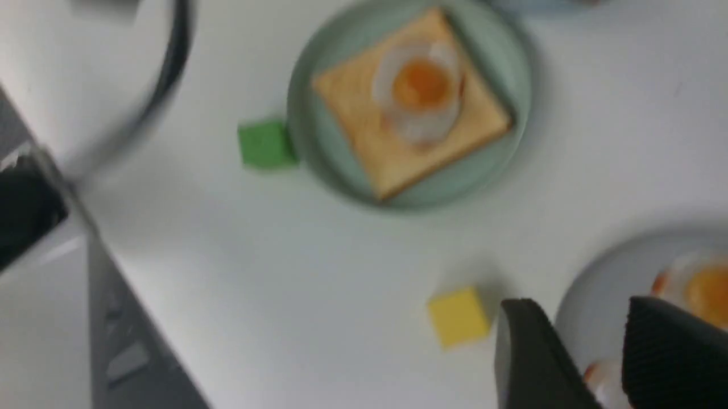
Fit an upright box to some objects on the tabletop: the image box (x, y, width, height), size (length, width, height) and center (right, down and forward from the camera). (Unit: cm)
green cube: [238, 120, 59, 49]; [3.7, 3.5, 3.7]; [-7.3, -4.4, 41.6] cm

